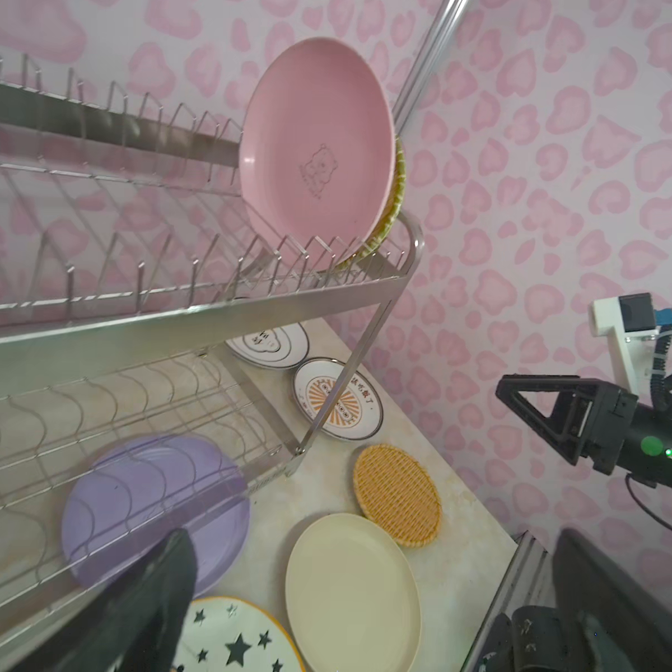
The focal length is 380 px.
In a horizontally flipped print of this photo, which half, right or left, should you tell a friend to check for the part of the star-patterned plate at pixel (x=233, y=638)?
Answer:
Right.
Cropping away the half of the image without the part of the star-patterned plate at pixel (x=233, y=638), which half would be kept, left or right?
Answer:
Left.
